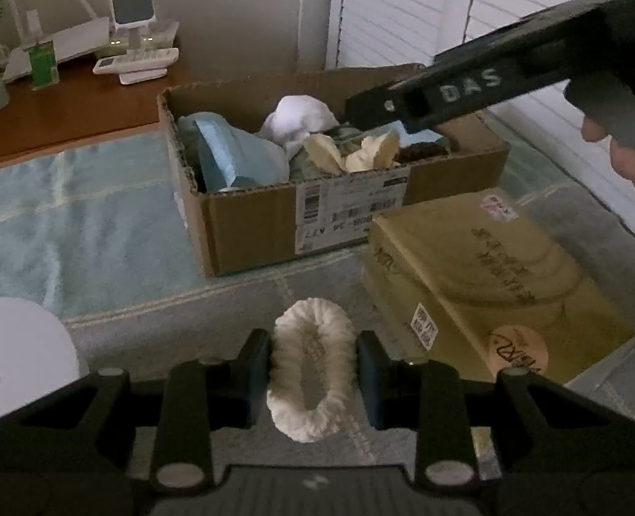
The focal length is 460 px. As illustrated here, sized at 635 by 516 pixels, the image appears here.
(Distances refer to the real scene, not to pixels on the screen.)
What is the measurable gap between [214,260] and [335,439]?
0.409 feet

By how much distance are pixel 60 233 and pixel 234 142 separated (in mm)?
152

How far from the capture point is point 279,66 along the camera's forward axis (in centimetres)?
96.7

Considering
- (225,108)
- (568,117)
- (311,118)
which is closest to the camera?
(311,118)

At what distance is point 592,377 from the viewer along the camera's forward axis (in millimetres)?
186

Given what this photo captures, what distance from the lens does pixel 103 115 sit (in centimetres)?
53.2

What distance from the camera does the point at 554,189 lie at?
0.366 metres

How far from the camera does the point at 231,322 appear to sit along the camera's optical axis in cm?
26.1

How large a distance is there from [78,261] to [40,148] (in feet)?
0.970

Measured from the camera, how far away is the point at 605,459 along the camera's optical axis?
0.189 ft

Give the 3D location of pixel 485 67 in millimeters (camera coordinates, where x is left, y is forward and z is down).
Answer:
(-55, 132, -61)

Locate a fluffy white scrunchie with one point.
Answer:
(312, 370)

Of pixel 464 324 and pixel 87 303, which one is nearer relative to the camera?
pixel 464 324

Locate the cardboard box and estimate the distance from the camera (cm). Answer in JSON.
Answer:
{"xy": [259, 219], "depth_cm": 25.7}

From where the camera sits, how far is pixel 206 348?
24.7 centimetres

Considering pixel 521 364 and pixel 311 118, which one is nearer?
pixel 521 364

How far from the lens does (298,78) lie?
346mm

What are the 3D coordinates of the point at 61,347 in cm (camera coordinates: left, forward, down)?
(10.2, 16.0, 3.7)

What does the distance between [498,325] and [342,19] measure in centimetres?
83.5
